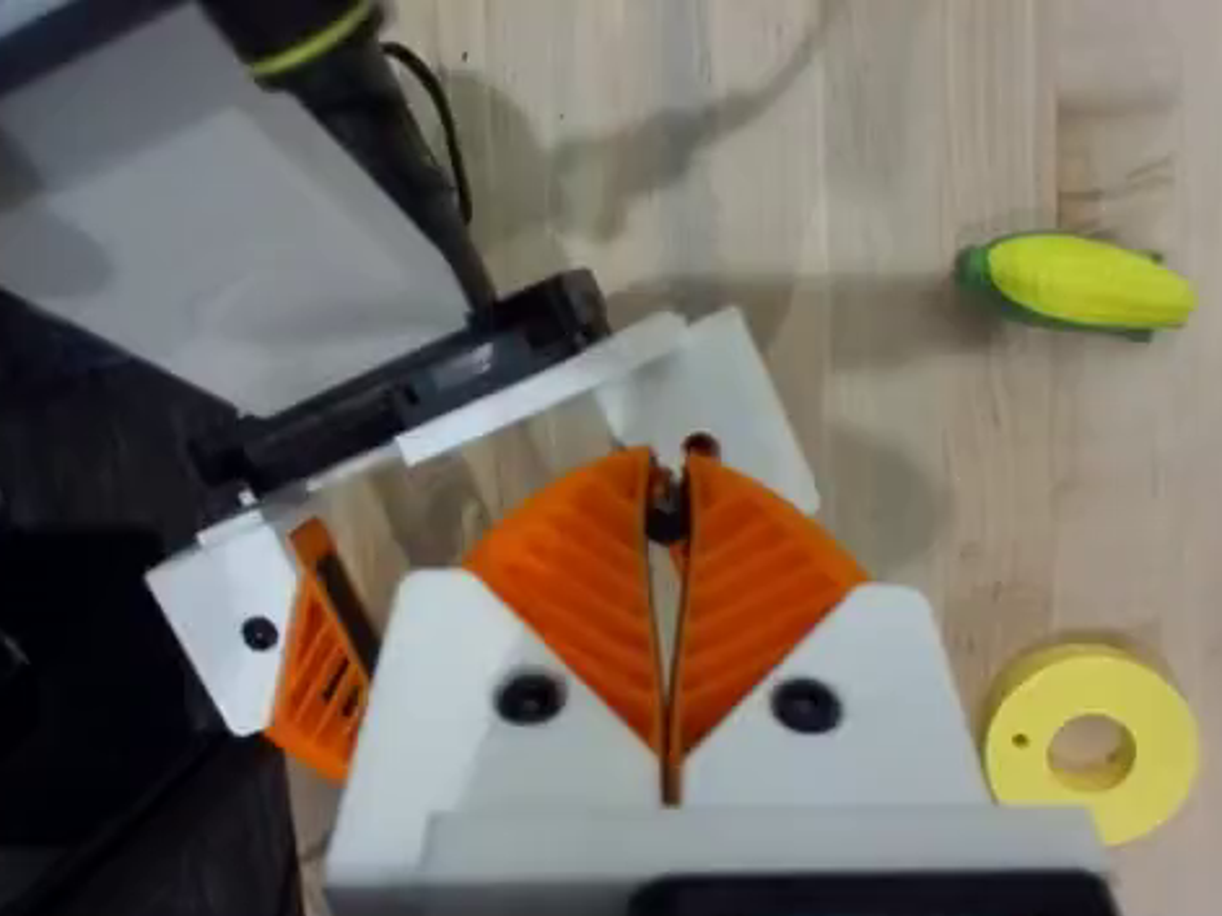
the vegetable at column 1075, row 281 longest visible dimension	9.1 centimeters
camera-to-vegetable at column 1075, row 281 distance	36.5 centimeters
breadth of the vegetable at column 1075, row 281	3.5 centimeters
